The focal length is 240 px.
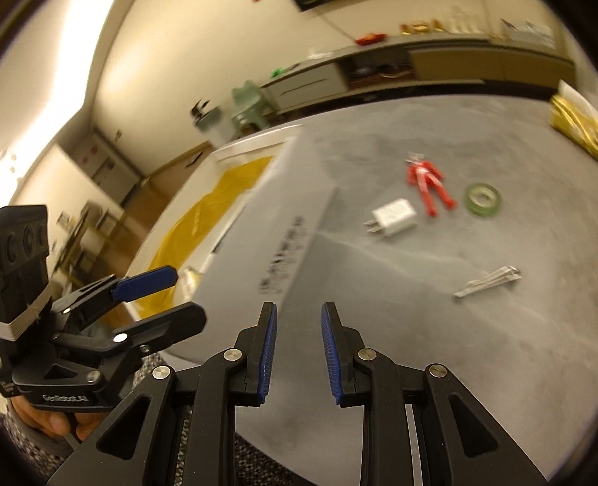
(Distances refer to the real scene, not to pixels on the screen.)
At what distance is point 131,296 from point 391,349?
9.20 inches

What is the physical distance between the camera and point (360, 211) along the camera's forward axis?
31.3 cm

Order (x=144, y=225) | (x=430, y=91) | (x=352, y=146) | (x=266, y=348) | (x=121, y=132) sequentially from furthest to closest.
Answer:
1. (x=121, y=132)
2. (x=144, y=225)
3. (x=430, y=91)
4. (x=352, y=146)
5. (x=266, y=348)

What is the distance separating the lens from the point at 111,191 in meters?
4.059

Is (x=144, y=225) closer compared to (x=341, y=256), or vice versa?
(x=341, y=256)

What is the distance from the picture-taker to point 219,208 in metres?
0.448

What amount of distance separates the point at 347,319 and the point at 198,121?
8.223 feet

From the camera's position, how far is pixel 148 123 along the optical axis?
2.816 meters

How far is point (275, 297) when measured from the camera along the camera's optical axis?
27.0cm

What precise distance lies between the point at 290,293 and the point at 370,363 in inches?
8.77

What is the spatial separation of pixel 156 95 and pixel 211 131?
122.9cm

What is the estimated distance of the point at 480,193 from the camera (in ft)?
0.736

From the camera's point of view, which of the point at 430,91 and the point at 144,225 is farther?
the point at 144,225

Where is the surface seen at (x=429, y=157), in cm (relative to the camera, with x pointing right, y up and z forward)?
(19.9, 13.1, 30.6)

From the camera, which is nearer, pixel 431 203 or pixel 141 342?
pixel 141 342

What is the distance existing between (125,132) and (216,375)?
4.982 m

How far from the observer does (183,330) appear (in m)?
0.109

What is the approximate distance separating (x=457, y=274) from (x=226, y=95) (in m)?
2.576

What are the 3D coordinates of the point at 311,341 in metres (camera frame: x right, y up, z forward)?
(0.013, -0.106, 0.240)

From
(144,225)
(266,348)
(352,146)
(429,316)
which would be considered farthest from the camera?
(144,225)

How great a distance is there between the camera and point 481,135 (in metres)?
0.277

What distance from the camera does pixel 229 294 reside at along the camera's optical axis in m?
0.212

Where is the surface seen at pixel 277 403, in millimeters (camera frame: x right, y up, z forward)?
(-22, -171, 211)
